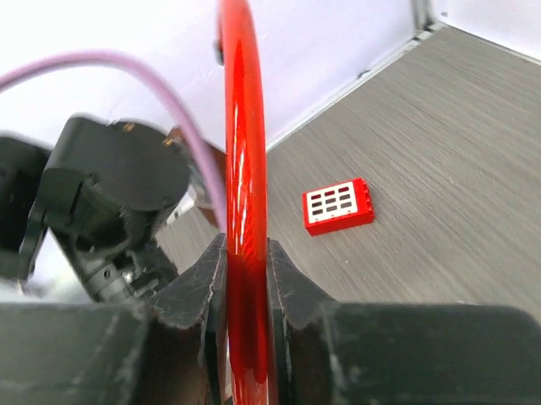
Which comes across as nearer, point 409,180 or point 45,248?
point 409,180

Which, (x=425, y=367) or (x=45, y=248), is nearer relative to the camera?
(x=425, y=367)

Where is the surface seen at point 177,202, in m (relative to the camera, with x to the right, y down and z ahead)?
(-0.048, 0.000, 0.187)

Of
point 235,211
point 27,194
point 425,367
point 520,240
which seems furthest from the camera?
point 520,240

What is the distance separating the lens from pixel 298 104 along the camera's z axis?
782mm

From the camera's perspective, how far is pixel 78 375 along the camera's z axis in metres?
0.030

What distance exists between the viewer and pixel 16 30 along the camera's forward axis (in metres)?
0.496

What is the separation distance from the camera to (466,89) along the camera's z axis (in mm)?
605

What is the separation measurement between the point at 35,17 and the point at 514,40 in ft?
2.420

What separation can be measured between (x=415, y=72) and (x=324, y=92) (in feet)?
0.615

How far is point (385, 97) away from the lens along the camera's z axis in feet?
2.201

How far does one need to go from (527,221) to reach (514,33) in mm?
339

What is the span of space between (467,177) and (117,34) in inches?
22.11

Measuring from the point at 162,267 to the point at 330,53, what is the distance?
632 millimetres

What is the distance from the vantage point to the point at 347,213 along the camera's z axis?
536 millimetres

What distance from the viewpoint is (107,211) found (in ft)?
0.589

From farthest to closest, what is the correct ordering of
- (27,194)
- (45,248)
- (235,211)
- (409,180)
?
(45,248) > (409,180) > (27,194) > (235,211)

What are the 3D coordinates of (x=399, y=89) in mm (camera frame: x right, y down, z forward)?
(232, -205, 667)

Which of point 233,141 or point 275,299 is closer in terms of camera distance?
point 275,299

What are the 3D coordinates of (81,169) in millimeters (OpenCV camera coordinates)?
(-89, -16, 169)

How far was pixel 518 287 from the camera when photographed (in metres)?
0.426

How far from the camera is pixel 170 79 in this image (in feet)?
2.077

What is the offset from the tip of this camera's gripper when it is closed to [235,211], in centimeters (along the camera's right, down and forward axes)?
(-0.2, -1.4, -3.1)

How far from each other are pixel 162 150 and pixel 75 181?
47 millimetres

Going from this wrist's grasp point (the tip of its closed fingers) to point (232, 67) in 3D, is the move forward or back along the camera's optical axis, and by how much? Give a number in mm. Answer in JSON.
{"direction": "back", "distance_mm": 26}

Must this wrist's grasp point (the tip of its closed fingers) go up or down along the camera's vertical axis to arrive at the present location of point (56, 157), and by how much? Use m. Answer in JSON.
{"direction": "up", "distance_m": 0.039}

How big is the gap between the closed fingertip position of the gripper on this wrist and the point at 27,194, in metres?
0.163
